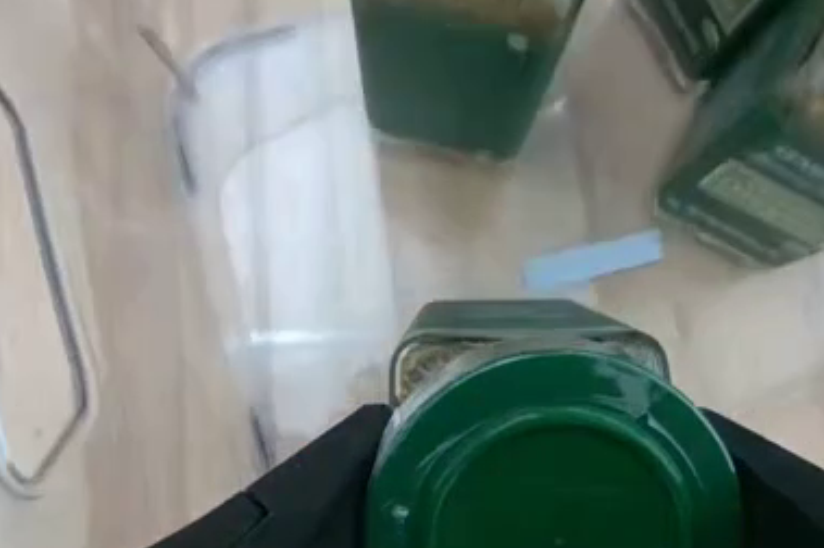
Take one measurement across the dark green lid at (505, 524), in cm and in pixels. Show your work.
Physical span ≈ 4.2 cm
Edges: (368, 524), (738, 524)
Span in pixels = 738 − 368 = 370 px
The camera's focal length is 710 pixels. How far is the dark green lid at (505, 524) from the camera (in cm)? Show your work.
Distance from the camera = focal length × physical span / span in pixels = 710 × 4.2 / 370 = 8.1 cm
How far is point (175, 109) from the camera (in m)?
0.21
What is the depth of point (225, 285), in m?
0.21
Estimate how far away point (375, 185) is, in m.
0.22
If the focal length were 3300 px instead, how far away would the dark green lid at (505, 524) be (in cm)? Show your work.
Distance from the camera = focal length × physical span / span in pixels = 3300 × 4.2 / 370 = 37.5 cm
